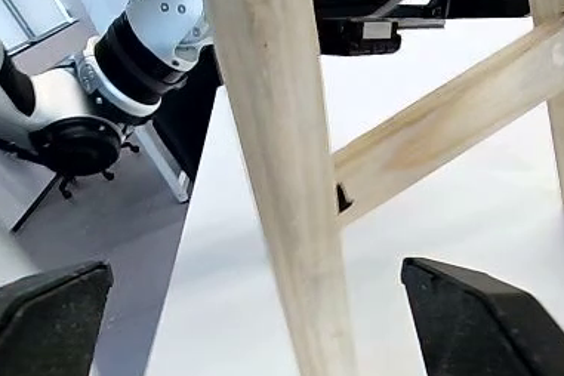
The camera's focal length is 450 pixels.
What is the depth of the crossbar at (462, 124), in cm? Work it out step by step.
True size ~ 3.0 cm
Opposite edges: (440, 87), (475, 144)
Apparent size = sqrt((475 - 440)**2 + (144 - 87)**2) = 67 px
Depth = focal length * true size / apparent size = 450 * 3.0 / 67 = 20.1 cm
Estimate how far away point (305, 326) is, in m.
0.183
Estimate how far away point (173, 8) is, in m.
0.320
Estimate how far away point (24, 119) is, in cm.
34.3
